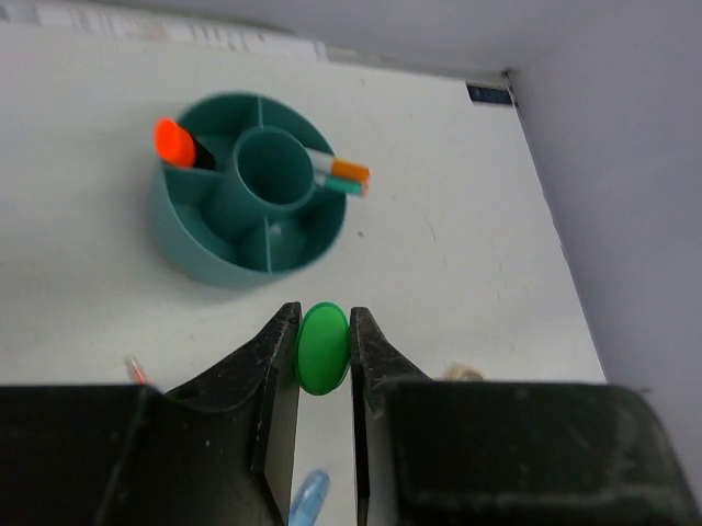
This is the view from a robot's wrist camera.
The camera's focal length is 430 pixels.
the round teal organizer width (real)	12.4 cm
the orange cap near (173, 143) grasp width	2.4 cm
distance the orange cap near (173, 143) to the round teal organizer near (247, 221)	7.9 cm
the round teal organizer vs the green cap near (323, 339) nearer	The green cap
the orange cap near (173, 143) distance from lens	27.6 cm
